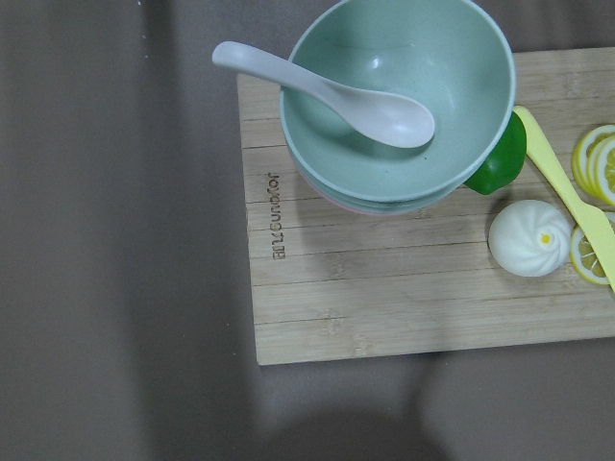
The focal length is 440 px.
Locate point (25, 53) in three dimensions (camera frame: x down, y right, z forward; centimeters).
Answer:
(-14.9, -24.1, 37.6)

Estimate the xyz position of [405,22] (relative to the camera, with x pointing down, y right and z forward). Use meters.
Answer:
(-0.133, 0.063, 0.286)

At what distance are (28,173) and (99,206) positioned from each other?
0.066 meters

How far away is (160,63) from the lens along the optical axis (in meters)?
0.375

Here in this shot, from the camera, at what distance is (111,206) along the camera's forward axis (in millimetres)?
370

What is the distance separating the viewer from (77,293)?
1.204ft

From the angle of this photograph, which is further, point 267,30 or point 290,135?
point 267,30

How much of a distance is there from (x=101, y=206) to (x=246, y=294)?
0.142 metres

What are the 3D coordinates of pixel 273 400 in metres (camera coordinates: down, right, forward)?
(0.141, -0.029, 0.364)

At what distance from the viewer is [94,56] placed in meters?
0.375

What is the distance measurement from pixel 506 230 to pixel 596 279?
93mm

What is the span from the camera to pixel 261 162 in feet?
1.192

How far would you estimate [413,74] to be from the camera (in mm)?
305

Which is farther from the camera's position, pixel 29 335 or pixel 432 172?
pixel 29 335

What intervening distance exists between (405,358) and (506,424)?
9.9 centimetres

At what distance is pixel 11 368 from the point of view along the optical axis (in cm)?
36.5

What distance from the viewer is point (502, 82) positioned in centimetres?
25.4

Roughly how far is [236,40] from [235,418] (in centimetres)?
31.5

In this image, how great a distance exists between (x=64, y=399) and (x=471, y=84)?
39.0cm

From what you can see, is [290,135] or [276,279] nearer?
[290,135]

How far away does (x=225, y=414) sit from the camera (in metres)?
0.363
